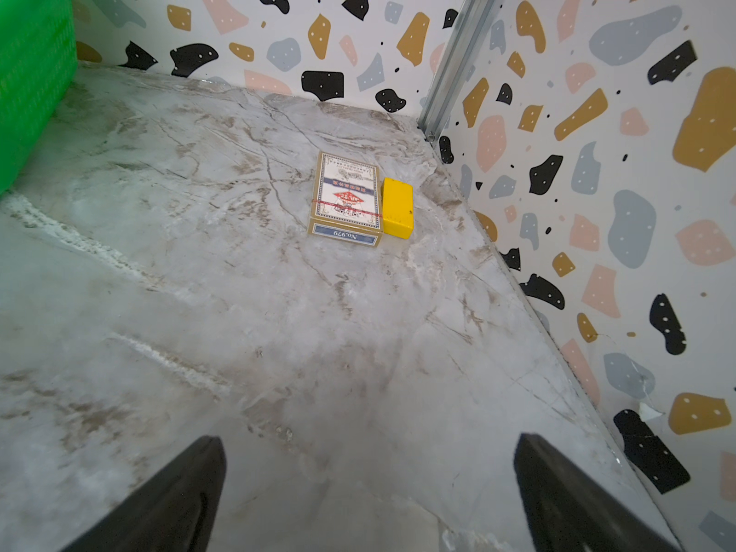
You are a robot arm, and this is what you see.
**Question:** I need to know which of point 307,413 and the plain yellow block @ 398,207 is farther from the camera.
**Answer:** the plain yellow block @ 398,207

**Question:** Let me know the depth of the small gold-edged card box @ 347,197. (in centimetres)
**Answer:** 26 centimetres

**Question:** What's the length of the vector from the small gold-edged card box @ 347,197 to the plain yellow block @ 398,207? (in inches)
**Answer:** 2 inches

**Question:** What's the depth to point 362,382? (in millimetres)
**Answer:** 192 millimetres

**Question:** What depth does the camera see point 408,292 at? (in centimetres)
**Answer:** 25 centimetres

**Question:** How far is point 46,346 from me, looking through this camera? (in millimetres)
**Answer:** 155 millimetres

